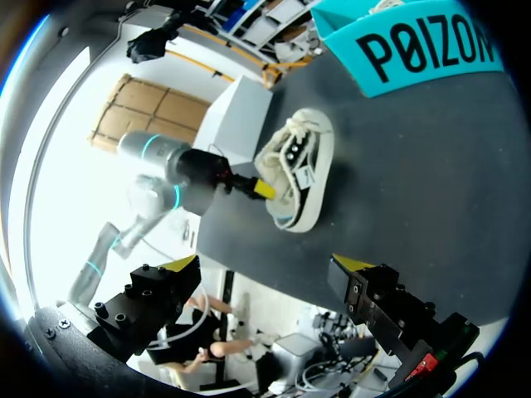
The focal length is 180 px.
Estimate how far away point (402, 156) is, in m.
0.200
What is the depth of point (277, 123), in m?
0.502
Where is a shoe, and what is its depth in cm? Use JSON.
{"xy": [294, 162], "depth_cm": 27.9}
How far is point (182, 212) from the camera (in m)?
1.536
